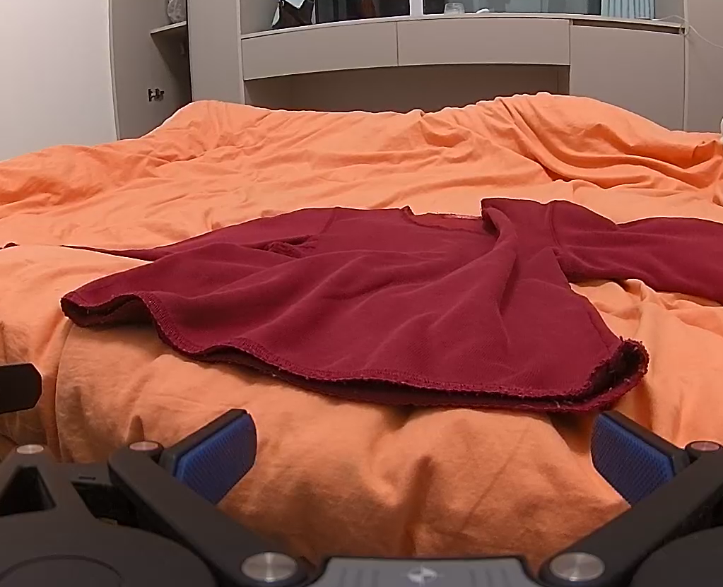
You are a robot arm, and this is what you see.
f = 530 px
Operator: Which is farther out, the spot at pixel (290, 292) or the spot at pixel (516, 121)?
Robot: Looks like the spot at pixel (516, 121).
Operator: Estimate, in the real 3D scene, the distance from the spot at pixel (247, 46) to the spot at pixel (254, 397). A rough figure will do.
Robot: Best guess: 215cm.
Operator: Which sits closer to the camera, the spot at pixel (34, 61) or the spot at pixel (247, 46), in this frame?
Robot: The spot at pixel (34, 61) is the nearer one.
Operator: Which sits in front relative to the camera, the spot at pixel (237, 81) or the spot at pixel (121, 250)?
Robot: That would be the spot at pixel (121, 250).
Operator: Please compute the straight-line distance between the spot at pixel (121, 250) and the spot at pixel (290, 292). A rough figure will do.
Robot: Around 40cm.
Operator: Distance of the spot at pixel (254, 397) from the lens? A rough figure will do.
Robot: 25cm or so.
